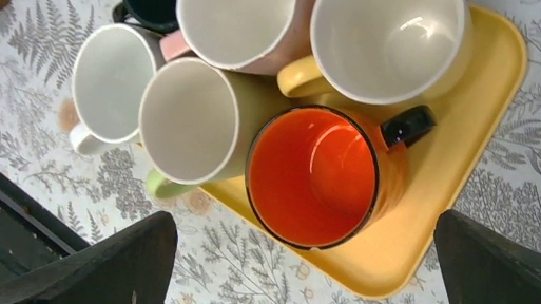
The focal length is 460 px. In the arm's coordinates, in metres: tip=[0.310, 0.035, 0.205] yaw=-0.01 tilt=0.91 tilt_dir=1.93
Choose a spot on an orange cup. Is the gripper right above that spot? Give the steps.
Orange cup: pixel (322, 175)
Where the gripper would land: (427, 178)
Offset right in the image ~ -0.076 m
Offset up in the image ~ 0.001 m
Image right, in the arm's axes = (cos(yaw), sin(yaw)) = (cos(-0.01), sin(-0.01)) = (1.000, -0.010)
Image up, in the arm's axes = (-sin(yaw), cos(yaw)) = (0.010, 1.000)
Move = offset right * image right + offset up * image up = -0.076 * (1.000, -0.010) + 0.001 * (0.010, 1.000) = (-0.076, 0.002) m
Goal = tip + move = (0.310, 0.035) + (-0.076, 0.002) = (0.234, 0.037) m
Length of the move = sqrt((-0.076)**2 + 0.002**2) = 0.076 m
Lined up (within 0.02 m)? 0.076 >= 0.02, so no
